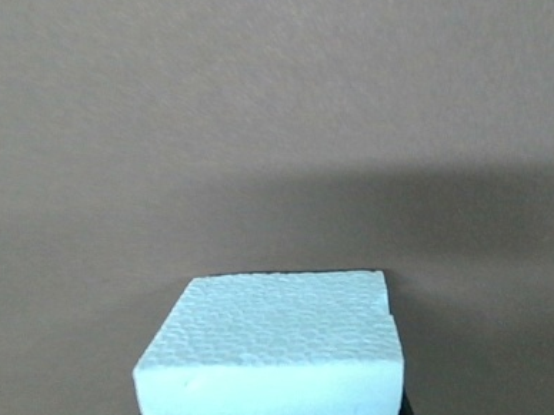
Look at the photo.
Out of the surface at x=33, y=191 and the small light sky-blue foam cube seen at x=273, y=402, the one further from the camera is the surface at x=33, y=191.
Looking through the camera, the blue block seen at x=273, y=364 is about 12.1 cm away.
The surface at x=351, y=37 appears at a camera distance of 16.1 cm.
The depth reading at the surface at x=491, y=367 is 17.3 cm.
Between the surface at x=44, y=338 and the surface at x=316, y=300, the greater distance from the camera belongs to the surface at x=44, y=338.
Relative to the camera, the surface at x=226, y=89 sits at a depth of 16.9 cm.
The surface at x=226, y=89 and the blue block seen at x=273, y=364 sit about 8.6 cm from each other.
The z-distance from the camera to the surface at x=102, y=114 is 17.6 cm.
